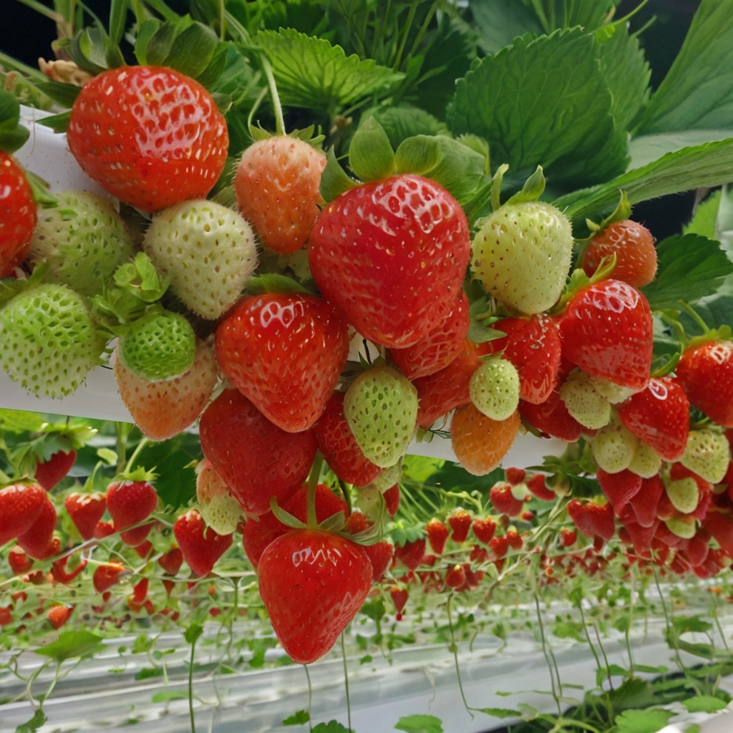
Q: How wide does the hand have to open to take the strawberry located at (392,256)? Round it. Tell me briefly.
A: Maybe 4 cm.
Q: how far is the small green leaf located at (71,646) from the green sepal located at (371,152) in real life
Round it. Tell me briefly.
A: Roughly 54 cm.
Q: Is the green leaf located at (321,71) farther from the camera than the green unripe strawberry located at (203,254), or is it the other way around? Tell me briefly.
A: The green leaf, by depth.
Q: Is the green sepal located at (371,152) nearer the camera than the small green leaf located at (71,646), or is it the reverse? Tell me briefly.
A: The green sepal is nearer.
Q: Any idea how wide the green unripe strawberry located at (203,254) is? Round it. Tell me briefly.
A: 3 cm, roughly.
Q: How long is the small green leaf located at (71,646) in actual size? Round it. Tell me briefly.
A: Estimated 5 cm.
